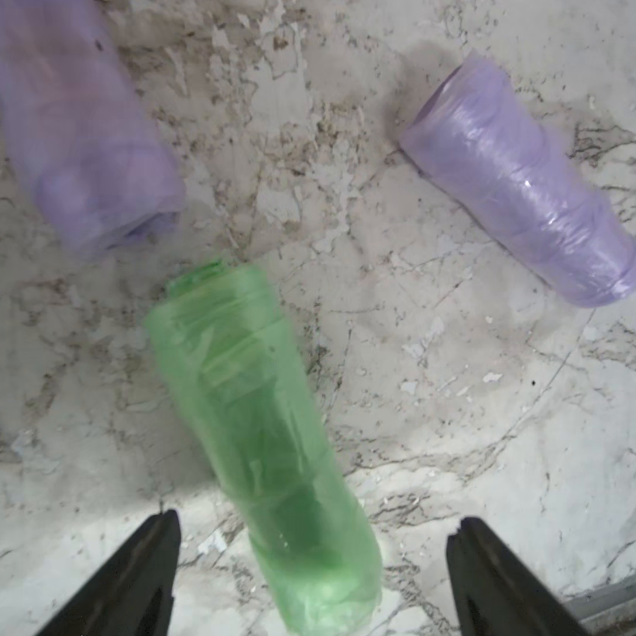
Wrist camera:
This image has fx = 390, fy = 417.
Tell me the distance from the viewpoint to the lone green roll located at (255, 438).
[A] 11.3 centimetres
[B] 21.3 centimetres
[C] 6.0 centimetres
[A]
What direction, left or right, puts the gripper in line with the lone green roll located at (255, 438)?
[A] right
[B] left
[B]
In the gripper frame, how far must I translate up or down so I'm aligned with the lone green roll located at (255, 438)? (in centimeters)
up 0.6 centimetres
